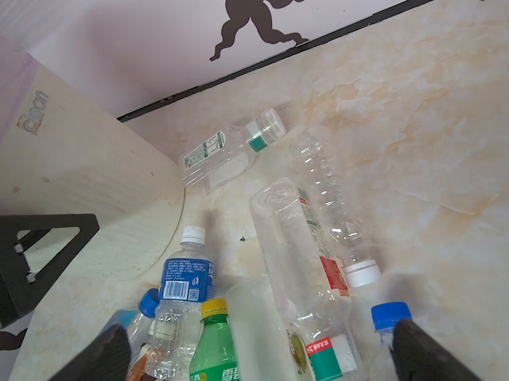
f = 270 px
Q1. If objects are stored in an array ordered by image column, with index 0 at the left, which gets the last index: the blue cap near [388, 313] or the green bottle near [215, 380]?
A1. the blue cap

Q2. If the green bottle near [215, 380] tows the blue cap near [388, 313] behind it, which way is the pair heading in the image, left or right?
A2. left

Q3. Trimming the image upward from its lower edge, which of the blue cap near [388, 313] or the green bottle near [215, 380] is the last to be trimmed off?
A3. the blue cap

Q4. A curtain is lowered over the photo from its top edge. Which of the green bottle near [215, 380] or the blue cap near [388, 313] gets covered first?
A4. the blue cap

